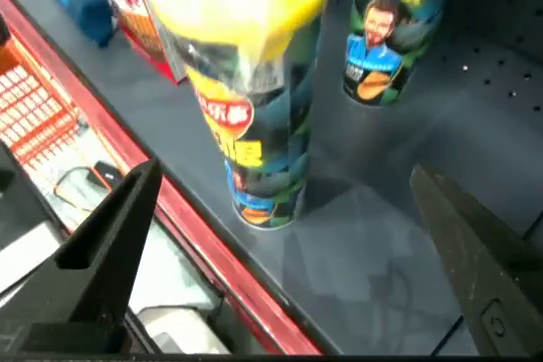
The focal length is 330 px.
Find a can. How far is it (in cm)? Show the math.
Pixel: (394, 24)
Opposite edges: (347, 46), (421, 54)
Apparent size = sqrt((421 - 347)^2 + (54 - 46)^2) = 74 px
Physical size ≈ 6.6 cm
Distance from the camera = focal length * physical size / apparent size = 330 * 6.6 / 74 = 29.4 cm
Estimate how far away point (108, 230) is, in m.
0.089
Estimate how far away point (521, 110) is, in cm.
32.6
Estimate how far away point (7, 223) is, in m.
0.435
